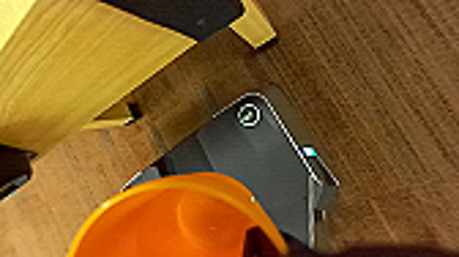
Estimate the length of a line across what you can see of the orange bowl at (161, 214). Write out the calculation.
Physical size ≈ 8.9 cm
Edge pixels: (91, 214), (266, 214)
Size in pixels = 266 - 91 = 175 px
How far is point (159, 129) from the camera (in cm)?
109.8
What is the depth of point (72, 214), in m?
1.465
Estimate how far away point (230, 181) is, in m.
0.147
